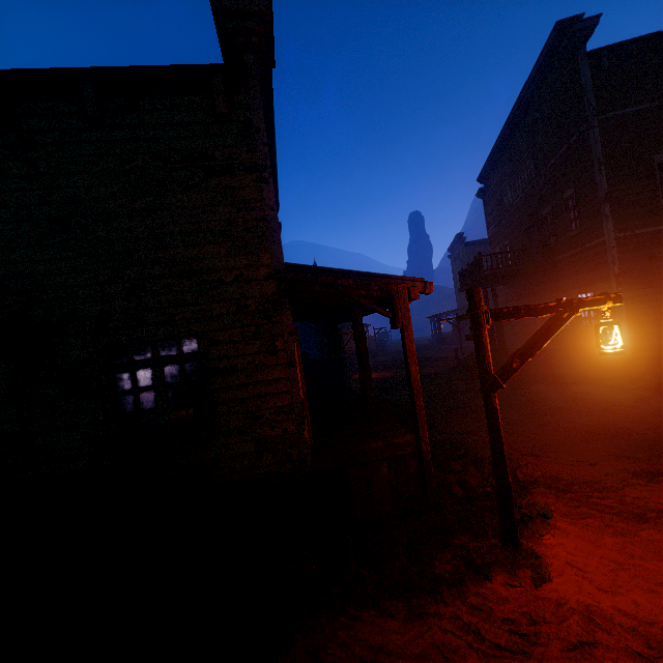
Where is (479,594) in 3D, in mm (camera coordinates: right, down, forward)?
(1620, 2883, 3639)

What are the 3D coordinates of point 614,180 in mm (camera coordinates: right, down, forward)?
(9462, -5034, 11070)

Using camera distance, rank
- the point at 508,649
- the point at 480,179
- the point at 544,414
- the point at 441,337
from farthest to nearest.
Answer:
the point at 441,337
the point at 480,179
the point at 544,414
the point at 508,649

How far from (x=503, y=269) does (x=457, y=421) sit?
639 inches

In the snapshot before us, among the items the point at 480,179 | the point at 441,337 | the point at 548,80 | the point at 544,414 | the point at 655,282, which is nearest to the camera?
the point at 544,414

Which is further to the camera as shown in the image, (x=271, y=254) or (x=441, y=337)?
(x=441, y=337)

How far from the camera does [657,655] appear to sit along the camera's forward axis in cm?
278

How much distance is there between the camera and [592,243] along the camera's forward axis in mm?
12094

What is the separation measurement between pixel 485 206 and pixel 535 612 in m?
26.1

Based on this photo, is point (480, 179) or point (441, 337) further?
point (441, 337)

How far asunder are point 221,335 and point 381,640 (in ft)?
13.3

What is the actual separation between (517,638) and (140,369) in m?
14.8

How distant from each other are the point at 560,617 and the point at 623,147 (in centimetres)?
1394

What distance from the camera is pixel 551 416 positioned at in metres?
9.03

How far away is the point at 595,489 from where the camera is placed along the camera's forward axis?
5355 mm

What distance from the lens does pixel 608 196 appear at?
1111 centimetres

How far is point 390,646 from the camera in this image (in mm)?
3176

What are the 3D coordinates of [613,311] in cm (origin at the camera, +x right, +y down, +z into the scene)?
(971, -70, 1141)

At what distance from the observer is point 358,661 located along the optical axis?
3098 mm

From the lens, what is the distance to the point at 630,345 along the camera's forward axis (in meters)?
11.0

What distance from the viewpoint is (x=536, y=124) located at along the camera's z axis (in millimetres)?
15039

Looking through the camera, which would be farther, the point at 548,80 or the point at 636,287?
the point at 548,80

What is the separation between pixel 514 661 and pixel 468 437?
19.0 feet
